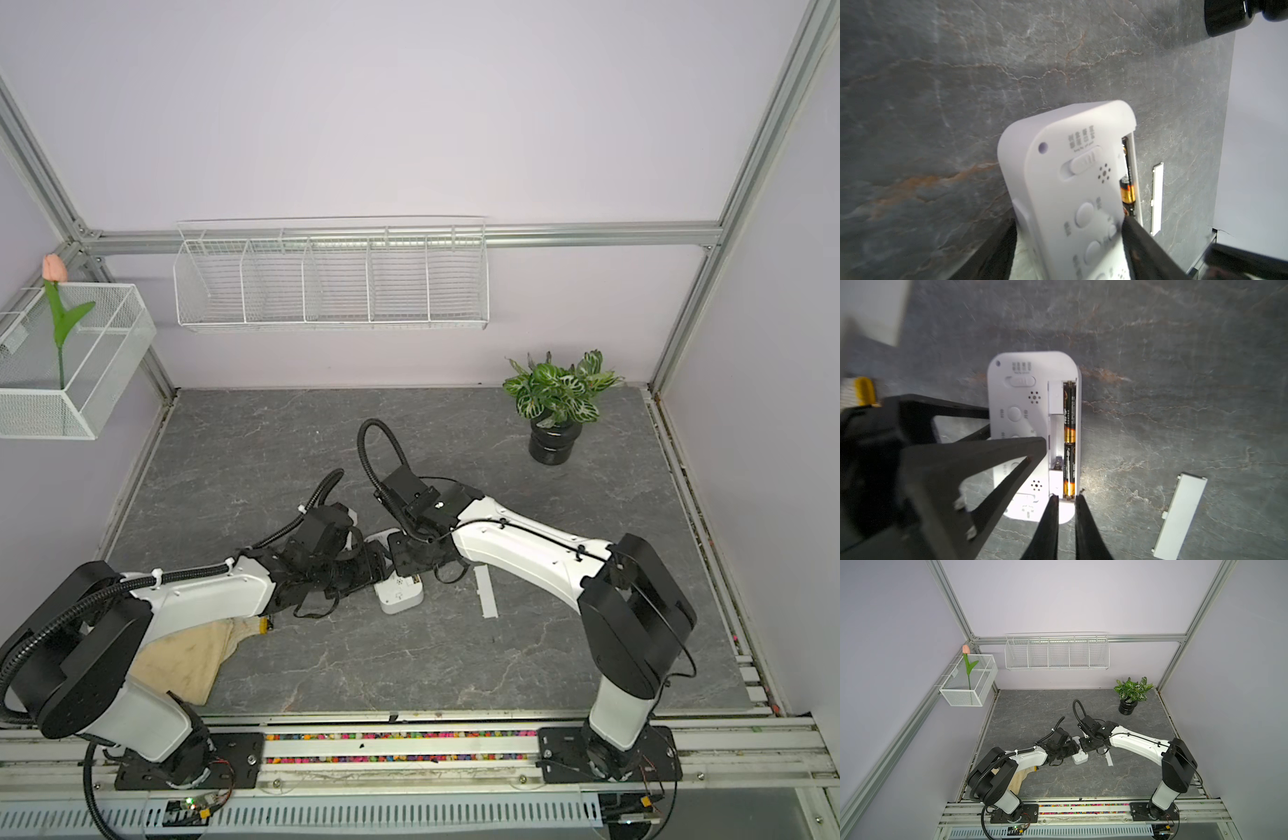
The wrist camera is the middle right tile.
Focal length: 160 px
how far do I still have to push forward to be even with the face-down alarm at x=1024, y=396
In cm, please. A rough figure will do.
5

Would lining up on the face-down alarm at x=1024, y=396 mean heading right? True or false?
false

